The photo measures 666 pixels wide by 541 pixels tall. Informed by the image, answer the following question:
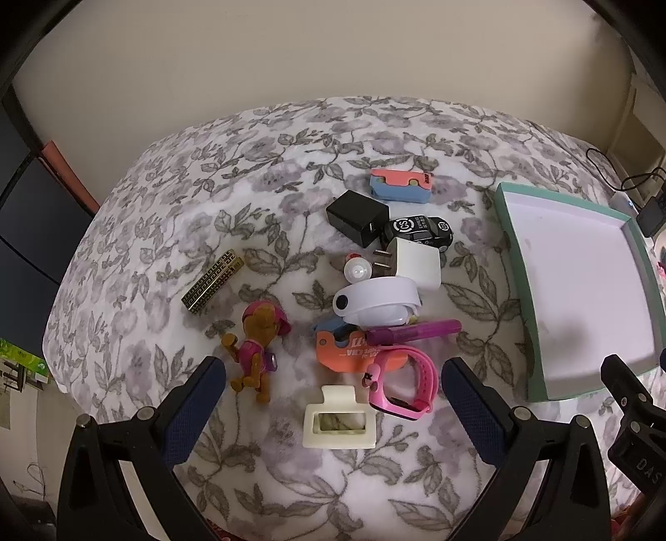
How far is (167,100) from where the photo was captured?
477 mm

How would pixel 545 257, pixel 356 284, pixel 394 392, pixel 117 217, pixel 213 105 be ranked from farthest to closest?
pixel 213 105 → pixel 117 217 → pixel 545 257 → pixel 394 392 → pixel 356 284

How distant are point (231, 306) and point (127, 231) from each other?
1.079 feet

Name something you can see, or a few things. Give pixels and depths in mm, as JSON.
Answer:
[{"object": "patterned gold bar", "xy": [212, 281], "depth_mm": 251}, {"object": "toy car", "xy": [421, 229], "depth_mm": 221}, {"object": "purple pen", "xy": [414, 331], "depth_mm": 181}, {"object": "white charger", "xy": [416, 264], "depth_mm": 204}, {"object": "black adapter", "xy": [358, 216], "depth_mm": 236}, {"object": "cream hair clip", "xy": [338, 423], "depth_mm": 184}]

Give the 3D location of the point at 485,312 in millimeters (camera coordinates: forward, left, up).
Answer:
(202, -139, -24)

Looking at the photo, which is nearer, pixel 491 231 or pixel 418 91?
pixel 491 231

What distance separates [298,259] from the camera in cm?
26.0

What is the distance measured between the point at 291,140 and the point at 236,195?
14.3 cm

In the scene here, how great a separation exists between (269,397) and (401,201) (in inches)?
9.59

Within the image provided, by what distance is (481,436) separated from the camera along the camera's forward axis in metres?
0.07

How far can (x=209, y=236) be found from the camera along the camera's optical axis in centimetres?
30.1

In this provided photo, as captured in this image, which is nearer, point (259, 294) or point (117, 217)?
point (259, 294)

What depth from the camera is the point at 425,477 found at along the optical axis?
149 millimetres

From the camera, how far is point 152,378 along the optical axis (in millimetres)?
224

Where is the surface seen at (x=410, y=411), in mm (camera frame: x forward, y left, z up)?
(159, -55, -88)

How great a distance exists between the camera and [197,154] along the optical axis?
430 millimetres

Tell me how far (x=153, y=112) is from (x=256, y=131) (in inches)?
18.98

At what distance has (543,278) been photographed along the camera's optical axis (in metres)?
0.20
